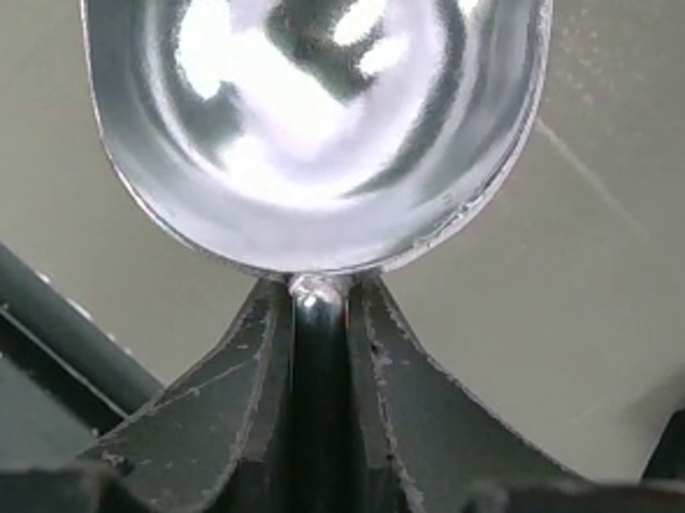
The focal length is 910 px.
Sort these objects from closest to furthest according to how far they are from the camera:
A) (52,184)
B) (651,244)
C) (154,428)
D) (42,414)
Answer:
(154,428)
(651,244)
(52,184)
(42,414)

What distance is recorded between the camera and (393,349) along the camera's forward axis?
0.361 feet

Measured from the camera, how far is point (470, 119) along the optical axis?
5.04 inches

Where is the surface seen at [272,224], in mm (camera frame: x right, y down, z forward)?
(-9, -5, 123)

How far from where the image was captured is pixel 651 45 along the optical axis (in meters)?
0.28

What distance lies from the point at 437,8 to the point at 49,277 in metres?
0.27

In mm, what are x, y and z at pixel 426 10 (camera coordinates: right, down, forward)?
(12, -34, 124)

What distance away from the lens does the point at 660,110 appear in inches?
11.47

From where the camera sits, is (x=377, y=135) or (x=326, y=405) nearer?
(x=326, y=405)

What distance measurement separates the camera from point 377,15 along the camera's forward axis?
0.12m

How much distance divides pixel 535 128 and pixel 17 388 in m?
0.23

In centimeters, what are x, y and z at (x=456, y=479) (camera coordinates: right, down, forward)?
(0.9, 1.8, 7.4)

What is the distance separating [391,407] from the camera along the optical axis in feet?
0.30

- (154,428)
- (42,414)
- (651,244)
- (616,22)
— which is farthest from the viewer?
(42,414)

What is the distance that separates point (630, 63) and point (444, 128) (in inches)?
7.19

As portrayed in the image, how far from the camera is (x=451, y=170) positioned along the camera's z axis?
0.418 feet

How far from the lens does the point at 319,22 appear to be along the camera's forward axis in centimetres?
12.1

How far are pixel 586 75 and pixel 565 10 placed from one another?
0.89 inches

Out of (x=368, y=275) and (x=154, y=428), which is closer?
(x=154, y=428)

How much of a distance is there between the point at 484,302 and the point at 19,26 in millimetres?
192

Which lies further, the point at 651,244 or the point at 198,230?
the point at 651,244

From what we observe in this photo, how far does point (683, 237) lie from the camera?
31.0cm

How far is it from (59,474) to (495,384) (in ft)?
1.06
